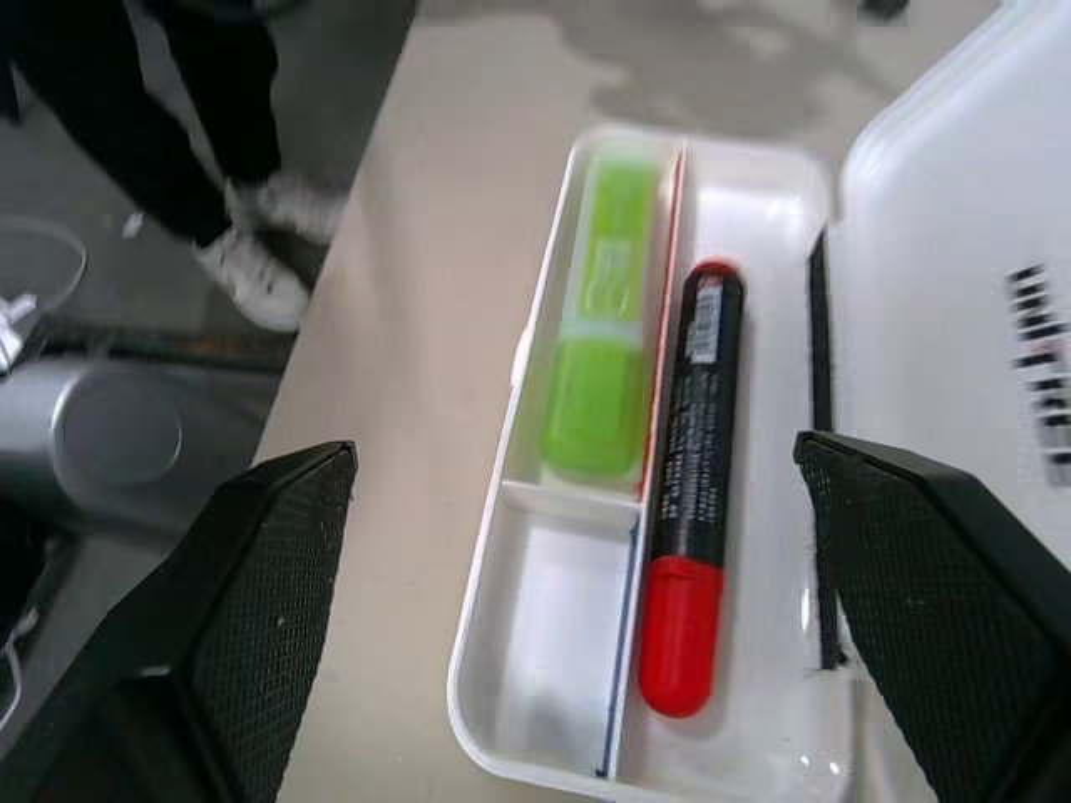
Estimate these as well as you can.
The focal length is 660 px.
The physical width of the red marker comes out to 0.018 meters.
Measured along its longest side, the red marker is about 0.121 meters.
